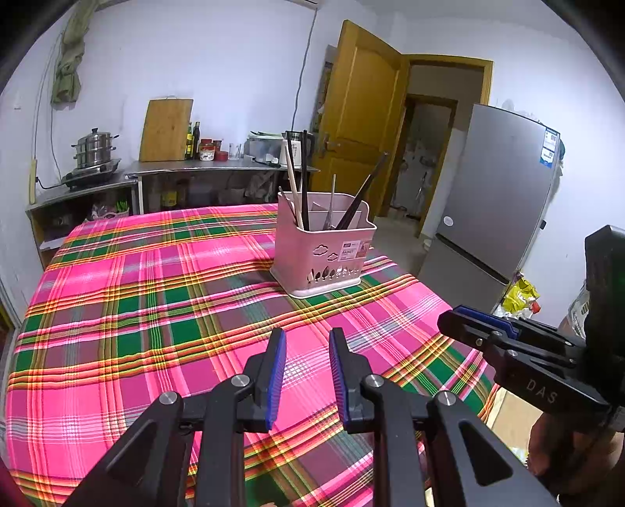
> What's the camera's distance to the spot at 192,154, in meters? Number only.
1.33
> Could you figure out which of the spot at 400,406 and the spot at 327,77 is farther away?
spot at 327,77
> Give the depth of the spot at 465,376 relative to the camera. (Unit: meters) Number only.
0.27
> Camera distance of the spot at 330,177, in meters? Number only.
1.68
> I'm checking: the spot at 236,183 further than 0.7 metres from the camera? Answer yes or no.
yes
> How long would a straight line from the spot at 113,192 to the spot at 465,376 be, in meters? Number only.
1.52
> the camera and the spot at 113,192 more than 2 metres apart? Answer yes or no.
no
